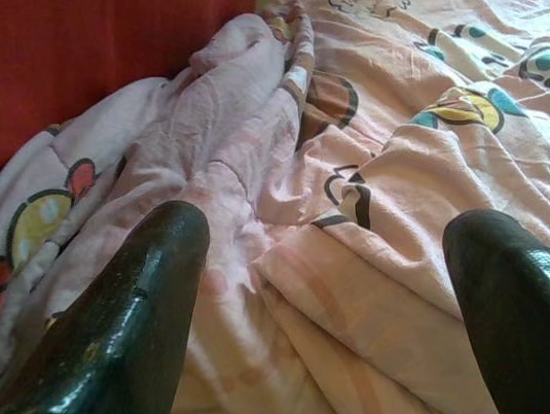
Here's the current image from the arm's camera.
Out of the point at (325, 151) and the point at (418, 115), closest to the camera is the point at (418, 115).
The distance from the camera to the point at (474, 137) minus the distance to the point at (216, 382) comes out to 6.0cm.
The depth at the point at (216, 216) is 27.7cm.
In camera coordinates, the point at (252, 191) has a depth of 31.6cm.
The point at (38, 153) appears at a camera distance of 31.0cm.
